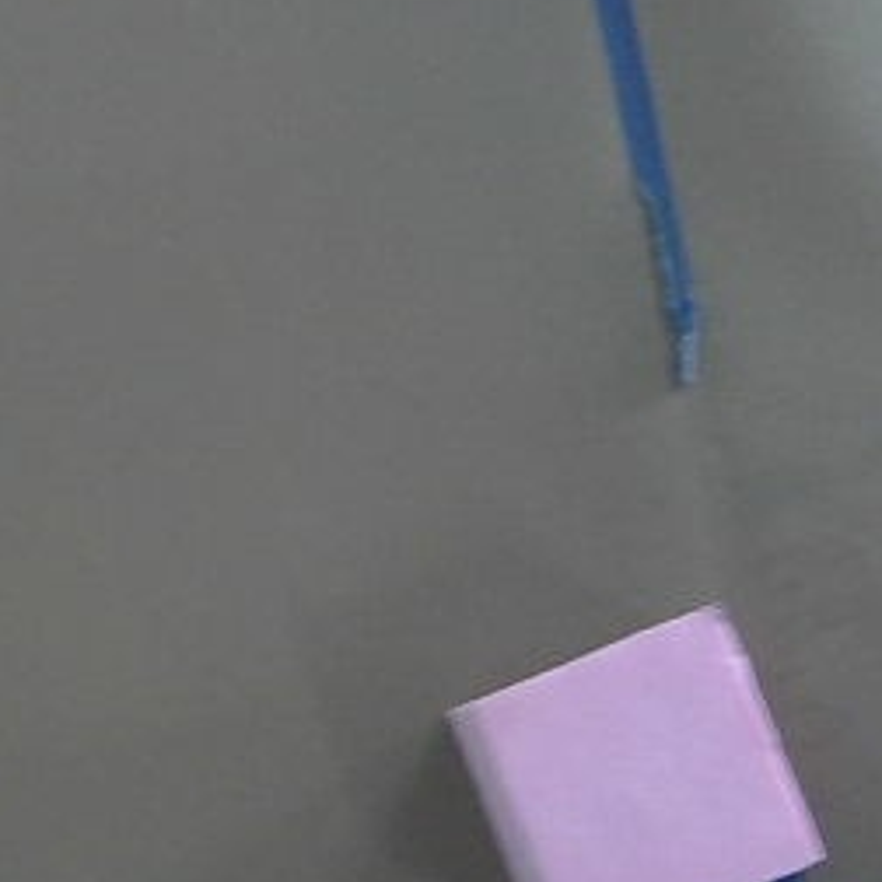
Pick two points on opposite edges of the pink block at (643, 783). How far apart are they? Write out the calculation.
Real size ~ 6.4 cm
Opposite edges: (497, 842), (773, 731)
Size in pixels = sqrt((773 - 497)**2 + (842 - 731)**2) = 297 px
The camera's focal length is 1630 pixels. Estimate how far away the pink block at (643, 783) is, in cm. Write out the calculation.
Depth = focal length * real size / size in pixels = 1630 * 6.4 / 297 = 35.1 cm
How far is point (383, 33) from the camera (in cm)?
41.9
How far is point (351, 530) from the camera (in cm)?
40.3
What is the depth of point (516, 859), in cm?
35.1
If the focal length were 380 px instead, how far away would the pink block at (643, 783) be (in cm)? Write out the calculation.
Depth = focal length * real size / size in pixels = 380 * 6.4 / 297 = 8.2 cm
